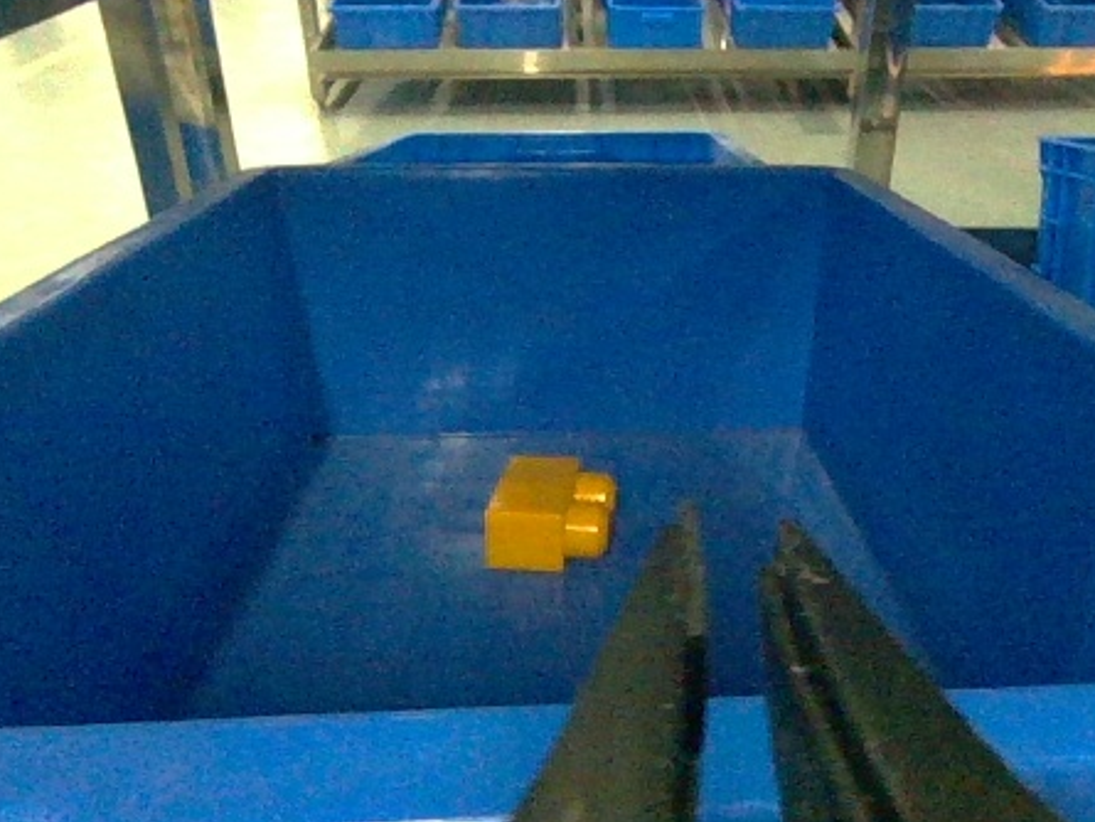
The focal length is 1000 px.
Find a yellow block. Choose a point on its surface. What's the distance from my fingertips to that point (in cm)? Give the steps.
Where the fingertips would meet: pixel (717, 566), depth ~ 10.0 cm
Yellow block: pixel (547, 513), depth ~ 47.8 cm
Ahead = object depth - fingertip depth = 47.8 - 10.0 = 37.8 cm
Right of the fingertips ~ -4.9 cm
Down from the fingertips ~ 6.0 cm
Distance = sqrt(ahead**2 + right**2 + down**2) = sqrt(37.8**2 + (-4.9)**2 + 6.0**2) = 38.6 cm
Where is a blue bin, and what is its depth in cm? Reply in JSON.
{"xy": [370, 774], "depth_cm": 13.1}
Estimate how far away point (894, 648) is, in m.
0.08
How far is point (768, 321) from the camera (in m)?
0.61
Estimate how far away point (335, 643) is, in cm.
43.8
